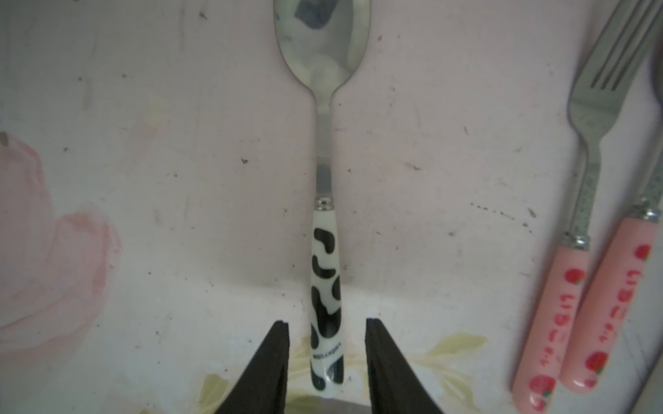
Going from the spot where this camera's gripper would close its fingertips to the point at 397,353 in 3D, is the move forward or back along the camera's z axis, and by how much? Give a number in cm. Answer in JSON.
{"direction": "back", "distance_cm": 2.0}

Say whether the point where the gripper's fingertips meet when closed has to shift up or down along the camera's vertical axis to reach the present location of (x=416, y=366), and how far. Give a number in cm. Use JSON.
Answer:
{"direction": "down", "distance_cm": 3.0}

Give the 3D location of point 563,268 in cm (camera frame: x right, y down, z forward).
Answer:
(10.6, 2.8, 10.5)

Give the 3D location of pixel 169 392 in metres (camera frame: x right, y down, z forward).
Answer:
(-0.083, 0.094, 0.122)

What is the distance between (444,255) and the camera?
0.369 feet

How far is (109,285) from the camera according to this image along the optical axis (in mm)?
114

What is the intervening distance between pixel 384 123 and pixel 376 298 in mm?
79

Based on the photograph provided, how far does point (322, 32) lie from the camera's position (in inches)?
3.86

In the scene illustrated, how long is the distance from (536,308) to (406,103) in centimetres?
11.7

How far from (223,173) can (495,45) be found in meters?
0.130

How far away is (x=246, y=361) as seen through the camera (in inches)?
4.72

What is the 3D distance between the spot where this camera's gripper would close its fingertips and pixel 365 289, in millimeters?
29

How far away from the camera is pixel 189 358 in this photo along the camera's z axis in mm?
119

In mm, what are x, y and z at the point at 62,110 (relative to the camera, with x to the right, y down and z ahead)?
(-117, -38, 102)

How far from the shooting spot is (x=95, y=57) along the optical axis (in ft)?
0.325

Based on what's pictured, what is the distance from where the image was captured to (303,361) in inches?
4.76

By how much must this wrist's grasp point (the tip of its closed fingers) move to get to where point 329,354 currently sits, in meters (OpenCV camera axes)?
(0.001, 0.014, 0.010)

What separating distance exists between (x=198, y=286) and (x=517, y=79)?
172 millimetres

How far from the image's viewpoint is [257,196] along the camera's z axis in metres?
0.108

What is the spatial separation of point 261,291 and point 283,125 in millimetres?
75

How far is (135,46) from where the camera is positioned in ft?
0.324

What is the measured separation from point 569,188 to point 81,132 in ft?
0.734
